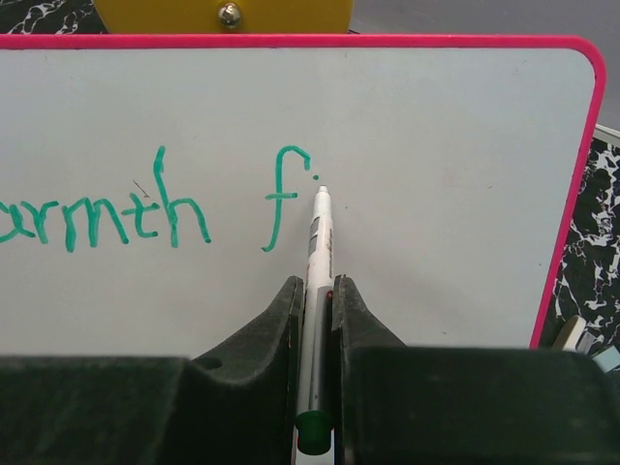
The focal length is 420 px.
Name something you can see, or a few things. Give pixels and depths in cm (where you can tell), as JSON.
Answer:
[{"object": "brass knob", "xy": [231, 15]}, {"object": "white marker", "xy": [320, 243], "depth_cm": 16.4}]

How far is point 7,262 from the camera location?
228 mm

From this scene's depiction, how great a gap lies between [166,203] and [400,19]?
0.467 m

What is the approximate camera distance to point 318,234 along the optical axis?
17.4 cm

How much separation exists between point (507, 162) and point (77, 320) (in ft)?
0.829

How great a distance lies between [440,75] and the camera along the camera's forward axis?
0.199m

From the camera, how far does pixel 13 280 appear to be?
9.14 inches

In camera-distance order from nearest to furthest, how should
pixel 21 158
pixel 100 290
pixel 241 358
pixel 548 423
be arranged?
pixel 548 423, pixel 241 358, pixel 21 158, pixel 100 290

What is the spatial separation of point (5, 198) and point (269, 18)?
274 millimetres

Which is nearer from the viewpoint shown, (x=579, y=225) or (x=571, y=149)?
(x=571, y=149)

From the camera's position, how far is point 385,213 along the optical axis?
0.227m

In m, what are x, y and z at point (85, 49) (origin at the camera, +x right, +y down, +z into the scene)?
(-0.096, -0.079, 0.189)

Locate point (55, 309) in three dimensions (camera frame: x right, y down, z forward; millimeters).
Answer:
(-139, 42, 240)

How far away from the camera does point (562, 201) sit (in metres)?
0.230

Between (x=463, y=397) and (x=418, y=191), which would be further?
(x=418, y=191)

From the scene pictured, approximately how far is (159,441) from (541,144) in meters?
0.237

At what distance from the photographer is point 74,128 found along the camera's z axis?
0.202m

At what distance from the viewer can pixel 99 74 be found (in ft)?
0.633
